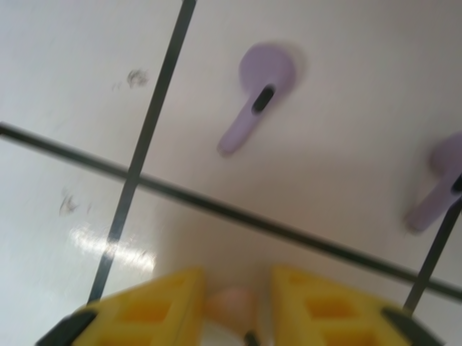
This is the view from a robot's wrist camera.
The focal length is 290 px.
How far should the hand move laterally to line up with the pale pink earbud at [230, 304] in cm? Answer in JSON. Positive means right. {"right_cm": -0.2}
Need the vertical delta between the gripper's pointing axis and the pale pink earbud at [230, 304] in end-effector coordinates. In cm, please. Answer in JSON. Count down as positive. {"down_cm": 0.5}
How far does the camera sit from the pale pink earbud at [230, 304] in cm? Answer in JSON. {"result_cm": 9.1}
